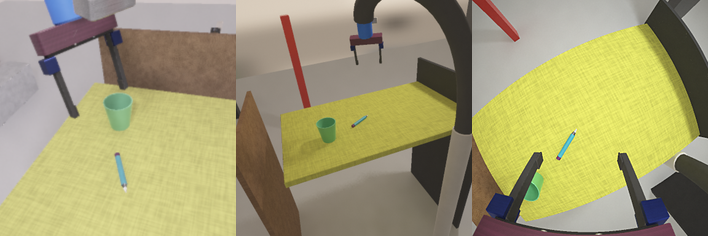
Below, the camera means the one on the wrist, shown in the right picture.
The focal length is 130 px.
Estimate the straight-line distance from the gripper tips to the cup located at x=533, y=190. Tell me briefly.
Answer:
Around 393 millimeters, I'd say.
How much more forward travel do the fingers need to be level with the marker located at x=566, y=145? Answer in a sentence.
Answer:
The marker located at x=566, y=145 is 247 millimeters ahead.
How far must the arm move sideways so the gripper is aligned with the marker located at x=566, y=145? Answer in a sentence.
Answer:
That's 62 millimeters left.
